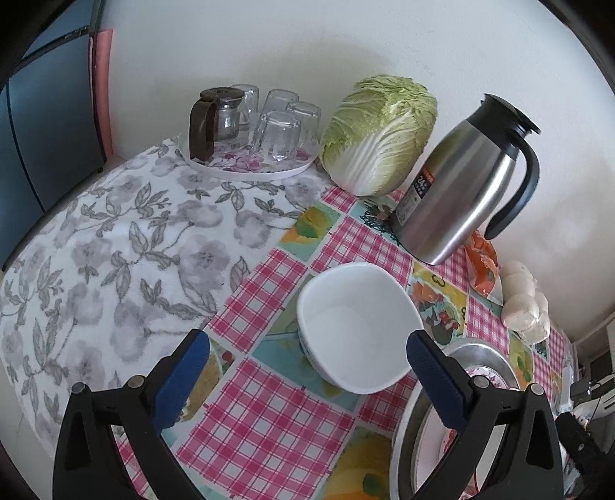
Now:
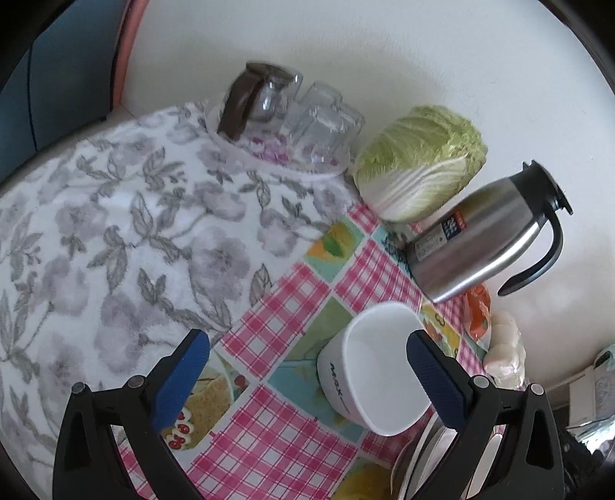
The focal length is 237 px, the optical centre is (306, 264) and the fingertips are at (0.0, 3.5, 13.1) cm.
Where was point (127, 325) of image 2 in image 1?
[134, 323]
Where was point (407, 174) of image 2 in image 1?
[361, 146]
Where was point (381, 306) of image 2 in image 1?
[343, 268]
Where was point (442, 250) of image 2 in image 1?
[420, 209]
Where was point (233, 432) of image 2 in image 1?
[224, 403]
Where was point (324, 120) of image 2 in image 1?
[276, 121]
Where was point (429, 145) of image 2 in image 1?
[371, 113]
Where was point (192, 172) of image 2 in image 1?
[174, 196]
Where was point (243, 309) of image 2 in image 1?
[226, 296]
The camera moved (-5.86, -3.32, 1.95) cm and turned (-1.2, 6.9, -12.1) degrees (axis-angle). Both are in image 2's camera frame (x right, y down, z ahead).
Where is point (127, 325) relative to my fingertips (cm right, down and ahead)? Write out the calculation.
In image 1: (134, 323)
Lens distortion: too large to triangulate
Depth by eye ≈ 14.5 cm
Right of the camera ≈ -14.4 cm
Down from the camera ≈ 4.9 cm
From the fingertips = (right, down, depth) − fingertips = (-14.4, 4.9, 14.5) − (0.0, 3.5, 13.1) = (-14.4, 1.4, 1.4) cm
Between the fingers? no
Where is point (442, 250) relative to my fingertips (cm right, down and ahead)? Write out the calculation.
In image 1: (420, 209)
Lens distortion: too large to triangulate
Depth by eye ≈ 30.4 cm
Right of the camera ≈ 19.8 cm
Down from the camera ≈ -2.1 cm
From the fingertips = (right, down, depth) − fingertips = (19.8, -2.1, 30.4) − (0.0, 3.5, 13.1) = (19.8, -5.6, 17.3) cm
Between the fingers? no
